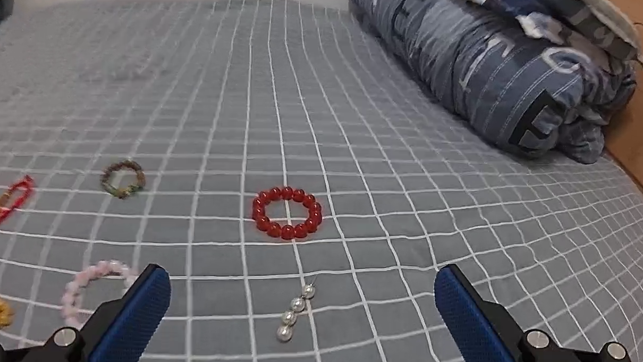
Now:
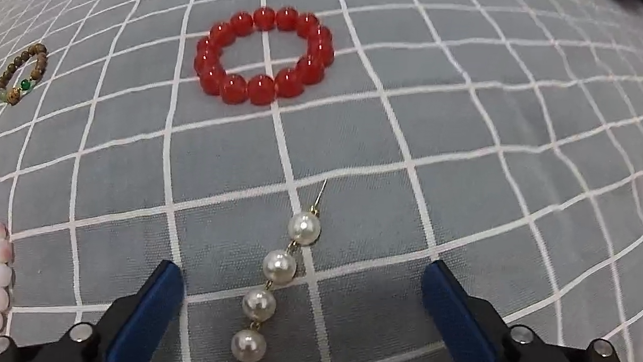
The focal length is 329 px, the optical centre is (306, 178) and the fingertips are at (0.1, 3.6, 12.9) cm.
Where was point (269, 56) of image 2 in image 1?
[289, 215]
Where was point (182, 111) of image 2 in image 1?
[248, 235]
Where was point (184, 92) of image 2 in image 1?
[247, 225]
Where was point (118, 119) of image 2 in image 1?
[211, 231]
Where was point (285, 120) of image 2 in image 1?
[298, 248]
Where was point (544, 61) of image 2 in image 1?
[440, 220]
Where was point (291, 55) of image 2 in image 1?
[301, 216]
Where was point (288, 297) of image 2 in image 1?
[300, 317]
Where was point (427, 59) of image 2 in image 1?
[368, 223]
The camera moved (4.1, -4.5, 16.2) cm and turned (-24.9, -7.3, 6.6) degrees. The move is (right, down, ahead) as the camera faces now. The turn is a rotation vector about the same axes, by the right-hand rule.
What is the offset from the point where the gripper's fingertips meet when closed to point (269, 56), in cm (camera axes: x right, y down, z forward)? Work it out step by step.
Match in image 1: (289, 215)
Lens distortion: small
Without the rotation = (289, 215) rotated by (24.9, 7.3, -6.6) degrees = (328, 67)
Disparity in x = 328 - 269 = 59 px
Pixels from centre = 328 - 306 = 22 px
Depth = (focal length × move right - pixels from centre × move ahead) / disparity = (329 × 4.1 - 22 × 16.2) / 59 = (1348.9 - 356.4) / 59 = 992.5 / 59 = 16.8 cm
Right of the camera ≈ -2.0 cm
Down from the camera ≈ -6.6 cm
Offset = (right, down, depth) - fingertips = (-2.0, -6.6, 16.8) - (0.1, 3.6, 12.9) = (-2.1, -10.2, 3.9) cm
Would the fingertips close on that exact spot? no
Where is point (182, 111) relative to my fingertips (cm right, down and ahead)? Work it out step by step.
Match in image 1: (248, 235)
Lens distortion: small
Without the rotation = (248, 235) rotated by (24.9, 7.3, -6.6) degrees = (289, 94)
Disparity in x = 289 - 182 = 107 px
Pixels from centre = 289 - 306 = -17 px
Depth = (focal length × move right - pixels from centre × move ahead) / disparity = (329 × 4.1 - (-17) × 16.2) / 107 = (1348.9 - (-275.4)) / 107 = 1624.3 / 107 = 15.2 cm
Right of the camera ≈ -6.1 cm
Down from the camera ≈ -3.3 cm
Offset = (right, down, depth) - fingertips = (-6.1, -3.3, 15.2) - (0.1, 3.6, 12.9) = (-6.2, -6.9, 2.3) cm
Would the fingertips close on that exact spot? no
